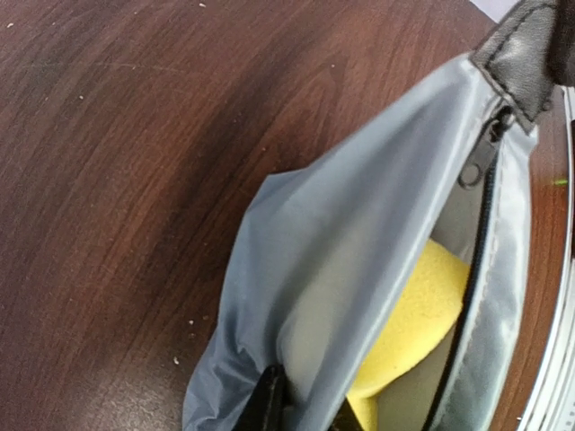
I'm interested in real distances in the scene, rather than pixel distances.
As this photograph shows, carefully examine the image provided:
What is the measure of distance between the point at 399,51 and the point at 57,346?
30.2 centimetres

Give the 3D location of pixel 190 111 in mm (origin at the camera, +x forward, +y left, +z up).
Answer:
(156, 59, 64)

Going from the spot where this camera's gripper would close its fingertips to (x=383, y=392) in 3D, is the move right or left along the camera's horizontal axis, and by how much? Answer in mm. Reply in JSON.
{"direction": "right", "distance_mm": 25}

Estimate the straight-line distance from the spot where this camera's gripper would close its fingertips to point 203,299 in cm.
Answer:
6.9

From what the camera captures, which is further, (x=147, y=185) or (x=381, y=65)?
(x=381, y=65)

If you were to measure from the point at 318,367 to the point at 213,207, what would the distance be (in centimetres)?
10.7

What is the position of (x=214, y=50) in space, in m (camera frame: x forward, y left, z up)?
(0.167, 0.052, 0.111)

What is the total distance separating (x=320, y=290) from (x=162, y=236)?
10.2 cm

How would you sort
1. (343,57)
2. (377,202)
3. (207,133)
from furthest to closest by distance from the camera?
(343,57), (207,133), (377,202)

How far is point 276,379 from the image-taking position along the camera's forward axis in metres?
0.081

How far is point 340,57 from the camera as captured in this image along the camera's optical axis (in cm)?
18.8

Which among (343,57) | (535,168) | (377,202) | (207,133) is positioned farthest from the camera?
(535,168)

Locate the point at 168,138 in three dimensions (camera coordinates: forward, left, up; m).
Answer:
(0.151, 0.069, 0.047)

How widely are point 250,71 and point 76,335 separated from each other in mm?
181

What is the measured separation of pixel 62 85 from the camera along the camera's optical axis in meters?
0.140

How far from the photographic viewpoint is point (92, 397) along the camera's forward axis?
117mm

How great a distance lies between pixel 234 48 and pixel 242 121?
0.057 meters

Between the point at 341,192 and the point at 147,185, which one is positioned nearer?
the point at 341,192

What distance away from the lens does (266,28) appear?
17.9cm

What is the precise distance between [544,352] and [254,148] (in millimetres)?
291

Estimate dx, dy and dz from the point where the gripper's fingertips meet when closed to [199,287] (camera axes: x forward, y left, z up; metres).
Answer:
(0.049, 0.048, 0.022)

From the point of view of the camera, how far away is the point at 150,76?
154 millimetres

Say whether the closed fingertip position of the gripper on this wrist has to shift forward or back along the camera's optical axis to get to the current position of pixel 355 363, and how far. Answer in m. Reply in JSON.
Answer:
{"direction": "back", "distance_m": 0.036}

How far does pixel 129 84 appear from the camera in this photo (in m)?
0.151

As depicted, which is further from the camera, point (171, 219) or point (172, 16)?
point (172, 16)

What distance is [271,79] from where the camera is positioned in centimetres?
17.2

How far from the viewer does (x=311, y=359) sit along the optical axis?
0.220 feet
